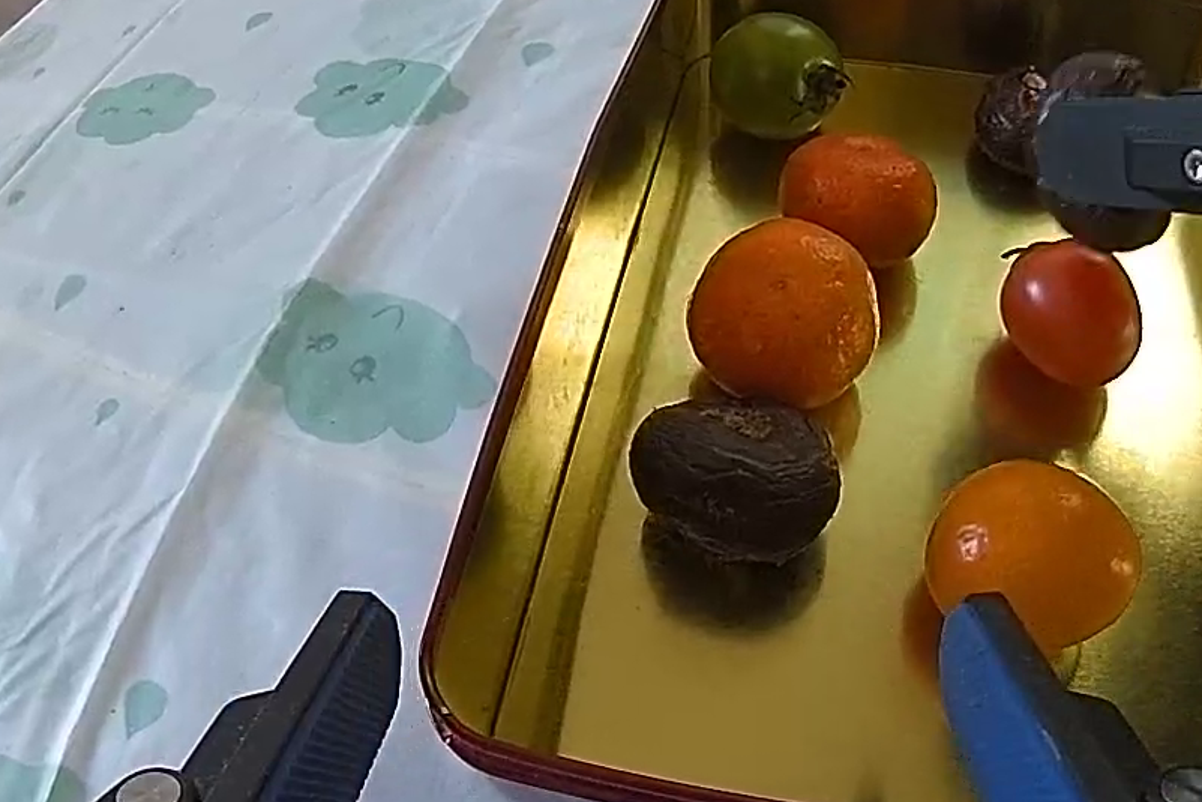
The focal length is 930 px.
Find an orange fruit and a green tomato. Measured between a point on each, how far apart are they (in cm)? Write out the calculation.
Orange fruit: at (781, 316), depth ≈ 18.2 cm
Green tomato: at (781, 78), depth ≈ 23.7 cm
Offset in the image plane ≈ 6.7 cm
Depth offset = 23.7 - 18.2 = 5.5 cm
Total distance = sqrt(offset in the image plane^2 + depth offset^2) = sqrt(6.7^2 + 5.5^2) = 8.7 cm
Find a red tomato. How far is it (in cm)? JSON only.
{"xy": [1072, 316], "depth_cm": 18.6}
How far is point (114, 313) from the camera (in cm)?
23.6
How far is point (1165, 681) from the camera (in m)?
0.158
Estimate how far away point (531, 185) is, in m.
0.255
